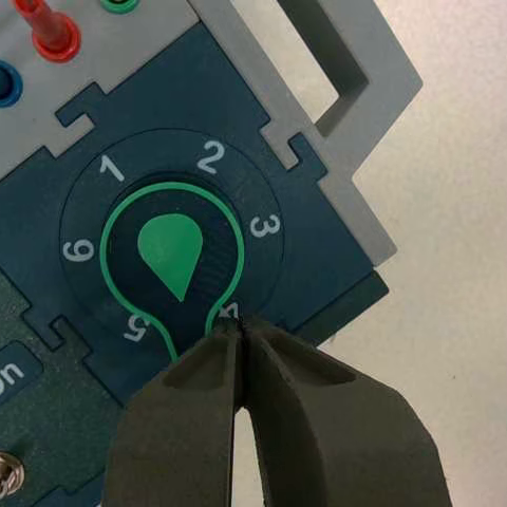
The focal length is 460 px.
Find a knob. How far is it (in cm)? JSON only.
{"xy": [173, 265], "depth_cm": 13.1}
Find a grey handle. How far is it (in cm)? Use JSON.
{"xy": [354, 85], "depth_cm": 15.6}
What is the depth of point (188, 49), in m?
0.140
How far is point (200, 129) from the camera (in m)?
0.145
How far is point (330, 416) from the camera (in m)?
0.076
